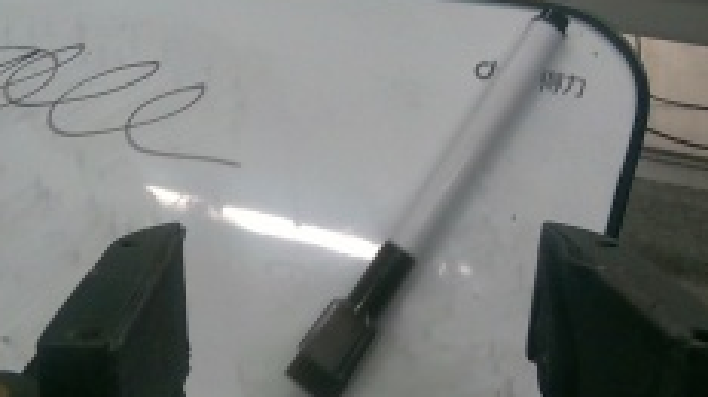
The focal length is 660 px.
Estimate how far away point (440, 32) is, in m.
0.192
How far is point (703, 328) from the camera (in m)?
0.071
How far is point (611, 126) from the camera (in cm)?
17.5
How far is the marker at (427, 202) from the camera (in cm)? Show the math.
Real size ≈ 12.5 cm
Opposite edges: (308, 389), (550, 11)
Size in the image = √((550 - 308)² + (389 - 11)²) = 449 px
Depth = focal length · real size / size in the image = 660 · 12.5 / 449 = 18.4 cm
